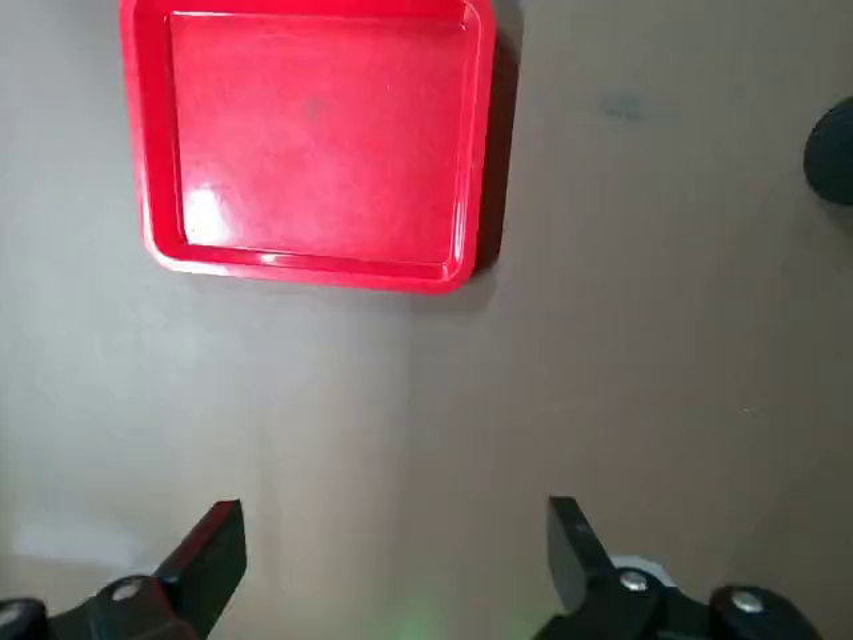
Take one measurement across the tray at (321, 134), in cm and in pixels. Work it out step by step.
True span ≈ 35.1 cm
Edge pixels: (135, 146), (509, 146)
Span in the image = 509 - 135 = 374 px
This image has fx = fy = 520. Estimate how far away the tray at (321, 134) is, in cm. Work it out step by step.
Distance = focal length × true span / span in the image = 520 × 35.1 / 374 = 48.8 cm
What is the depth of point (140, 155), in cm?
48.6
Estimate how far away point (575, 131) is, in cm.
46.2
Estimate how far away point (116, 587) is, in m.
0.097
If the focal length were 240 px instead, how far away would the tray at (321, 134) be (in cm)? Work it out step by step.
Distance = focal length × true span / span in the image = 240 × 35.1 / 374 = 22.5 cm
